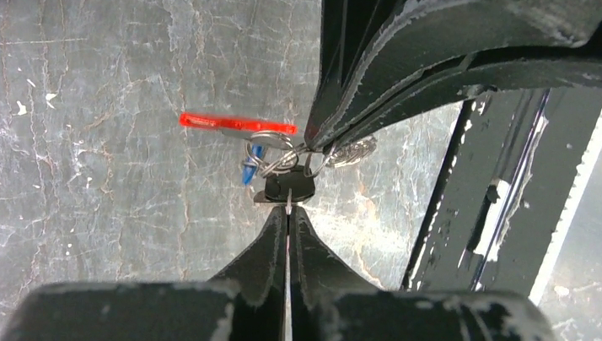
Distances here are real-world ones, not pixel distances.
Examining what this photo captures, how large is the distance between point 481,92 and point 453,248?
0.264 meters

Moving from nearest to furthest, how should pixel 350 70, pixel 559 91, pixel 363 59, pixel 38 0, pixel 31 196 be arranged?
pixel 363 59 < pixel 350 70 < pixel 38 0 < pixel 31 196 < pixel 559 91

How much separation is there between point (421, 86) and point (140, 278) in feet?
0.974

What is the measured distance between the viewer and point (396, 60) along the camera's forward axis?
0.092 m

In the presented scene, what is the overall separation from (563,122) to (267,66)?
263 mm

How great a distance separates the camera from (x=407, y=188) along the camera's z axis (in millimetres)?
323

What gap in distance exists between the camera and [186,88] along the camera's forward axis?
29.2 centimetres

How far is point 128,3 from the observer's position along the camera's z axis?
27.8cm

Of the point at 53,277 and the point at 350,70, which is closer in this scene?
the point at 350,70

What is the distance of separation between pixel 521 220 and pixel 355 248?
0.153 m

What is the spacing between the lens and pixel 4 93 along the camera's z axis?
0.921 feet

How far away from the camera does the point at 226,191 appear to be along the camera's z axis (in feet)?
1.014

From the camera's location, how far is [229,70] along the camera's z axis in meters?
0.293

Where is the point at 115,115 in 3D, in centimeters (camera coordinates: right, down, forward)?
(-15.1, -4.5, 29.1)

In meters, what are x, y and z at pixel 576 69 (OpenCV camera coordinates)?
(0.053, -0.019, 0.071)

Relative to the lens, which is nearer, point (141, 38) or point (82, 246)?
point (141, 38)

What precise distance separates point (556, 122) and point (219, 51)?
0.296 metres

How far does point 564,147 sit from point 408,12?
0.332 metres

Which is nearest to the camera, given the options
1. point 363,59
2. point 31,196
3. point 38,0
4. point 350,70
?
point 363,59

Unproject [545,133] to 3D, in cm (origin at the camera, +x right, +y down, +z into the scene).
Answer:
(21.5, -3.2, 32.3)

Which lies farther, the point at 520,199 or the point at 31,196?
the point at 520,199

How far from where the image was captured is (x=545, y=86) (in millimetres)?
89

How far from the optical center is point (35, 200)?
29.6cm
